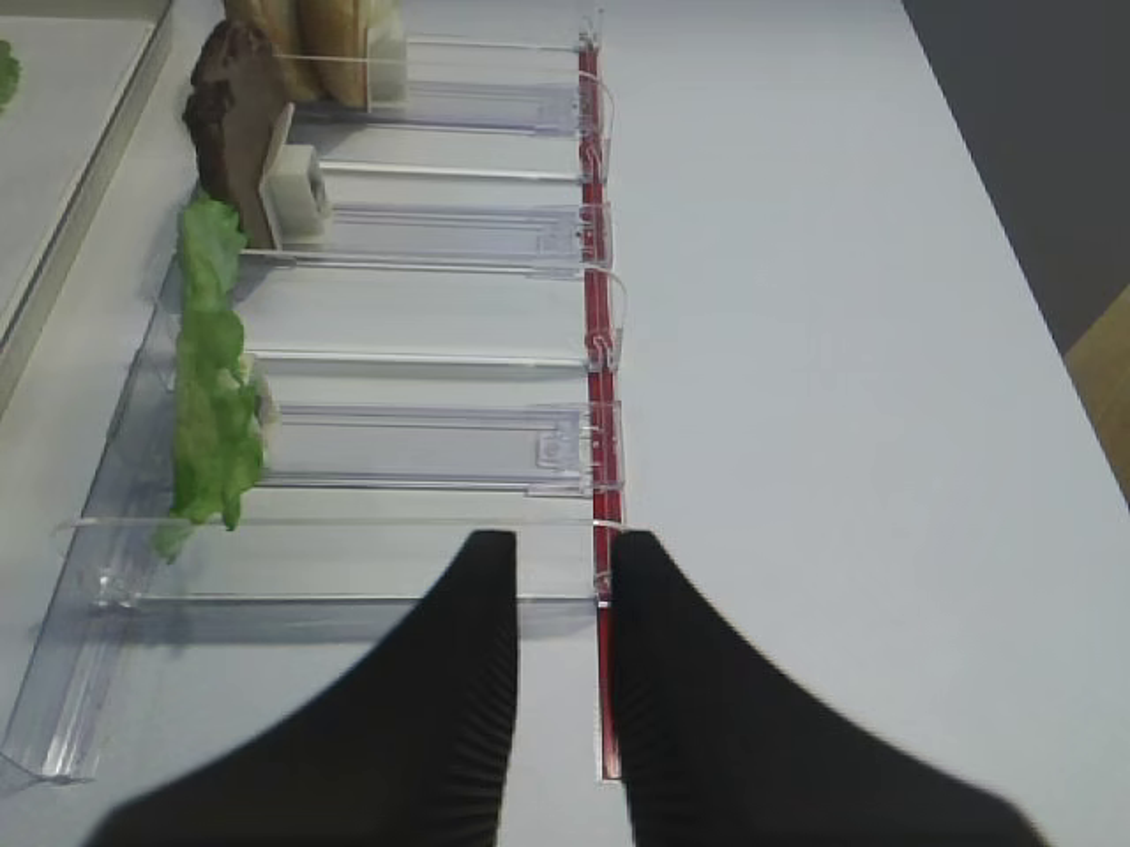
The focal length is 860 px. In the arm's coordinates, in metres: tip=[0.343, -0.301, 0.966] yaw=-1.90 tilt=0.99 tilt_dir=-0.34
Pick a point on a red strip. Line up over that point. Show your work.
Red strip: pixel (597, 309)
Spot straight below the gripper: (552, 803)
Offset right in the image ≈ 0.017 m
Offset up in the image ≈ 0.199 m
Image right, in the arm's axes = (cos(yaw), sin(yaw)) = (cos(-1.90), sin(-1.90)) = (-0.323, -0.946)
Image up, in the arm's axes = (-sin(yaw), cos(yaw)) = (0.946, -0.323)
Move = offset right × image right + offset up × image up = 0.017 × (-0.323, -0.946) + 0.199 × (0.946, -0.323) = (0.183, -0.080) m
Target = tip + move = (0.343, -0.301) + (0.183, -0.080) = (0.526, -0.381) m
Length of the move = √(0.183² + (-0.080)²) = 0.200 m
Already lined up (within 0.02 m)? 0.200 ≥ 0.02, so no
